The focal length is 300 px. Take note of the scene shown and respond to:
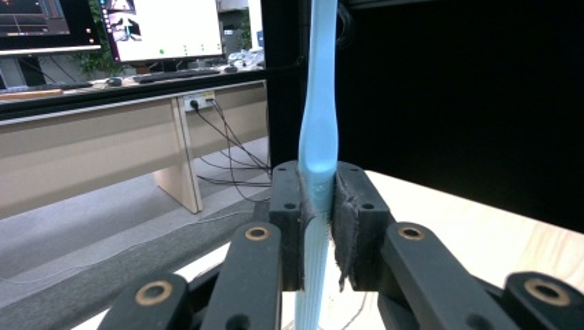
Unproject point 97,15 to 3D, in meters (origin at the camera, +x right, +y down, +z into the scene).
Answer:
(-0.866, -0.666, 1.322)

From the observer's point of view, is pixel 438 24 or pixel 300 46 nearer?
pixel 438 24

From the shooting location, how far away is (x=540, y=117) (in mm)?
716

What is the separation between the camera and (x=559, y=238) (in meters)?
0.404

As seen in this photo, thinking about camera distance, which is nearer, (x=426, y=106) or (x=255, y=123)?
(x=426, y=106)

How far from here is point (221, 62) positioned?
1.721 meters

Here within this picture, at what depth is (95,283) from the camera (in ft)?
3.726

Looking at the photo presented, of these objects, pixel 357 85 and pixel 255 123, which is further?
pixel 255 123

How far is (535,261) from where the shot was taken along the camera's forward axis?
0.367m

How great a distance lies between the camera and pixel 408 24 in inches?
35.23

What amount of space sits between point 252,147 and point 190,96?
2.183 ft

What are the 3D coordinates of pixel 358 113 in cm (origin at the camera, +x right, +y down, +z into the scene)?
(25.7, -19.3, 112.7)

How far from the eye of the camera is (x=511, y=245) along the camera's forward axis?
395 millimetres

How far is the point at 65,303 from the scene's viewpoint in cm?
106.1

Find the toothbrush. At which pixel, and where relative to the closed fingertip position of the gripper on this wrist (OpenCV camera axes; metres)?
[317,116], offset (-0.003, -0.021, -0.025)

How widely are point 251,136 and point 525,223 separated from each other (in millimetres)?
1360

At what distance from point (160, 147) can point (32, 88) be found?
51.9 cm

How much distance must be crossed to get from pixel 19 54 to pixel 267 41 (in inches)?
39.95
